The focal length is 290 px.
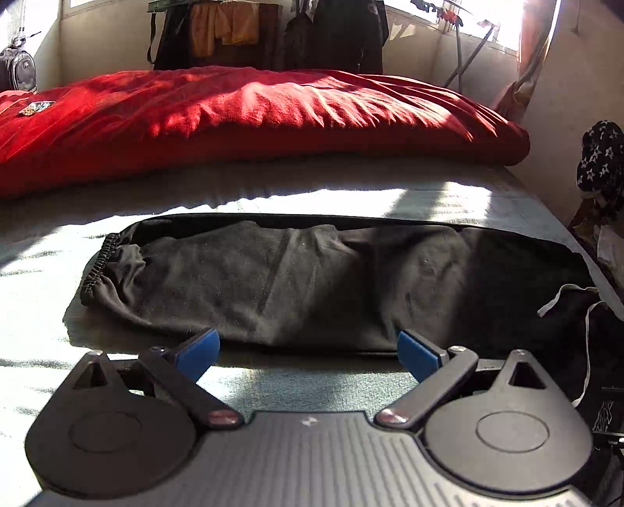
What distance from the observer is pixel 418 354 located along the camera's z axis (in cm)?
11.0

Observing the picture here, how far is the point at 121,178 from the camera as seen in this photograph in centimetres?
41.6

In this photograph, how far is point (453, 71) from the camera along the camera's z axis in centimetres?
186.1

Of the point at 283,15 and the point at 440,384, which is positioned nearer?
the point at 440,384

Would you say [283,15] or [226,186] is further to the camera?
[283,15]

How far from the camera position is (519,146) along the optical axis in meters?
0.73

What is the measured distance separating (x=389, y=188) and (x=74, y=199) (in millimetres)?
564

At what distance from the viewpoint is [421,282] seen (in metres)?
0.35

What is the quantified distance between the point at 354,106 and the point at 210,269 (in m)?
0.46

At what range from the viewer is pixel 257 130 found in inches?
17.93

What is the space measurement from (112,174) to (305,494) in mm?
525

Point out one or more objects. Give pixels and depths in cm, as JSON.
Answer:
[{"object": "elastic ankle cuff", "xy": [95, 268], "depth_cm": 27.4}]

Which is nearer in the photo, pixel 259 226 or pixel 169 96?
pixel 259 226

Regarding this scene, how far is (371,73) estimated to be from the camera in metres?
1.17

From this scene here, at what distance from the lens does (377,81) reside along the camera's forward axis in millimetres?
791

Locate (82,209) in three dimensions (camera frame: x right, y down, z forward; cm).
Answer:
(-36.6, -8.5, 35.9)

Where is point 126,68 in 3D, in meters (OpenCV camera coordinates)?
(-1.216, -1.290, 1.321)

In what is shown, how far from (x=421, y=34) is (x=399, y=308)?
8.973 ft
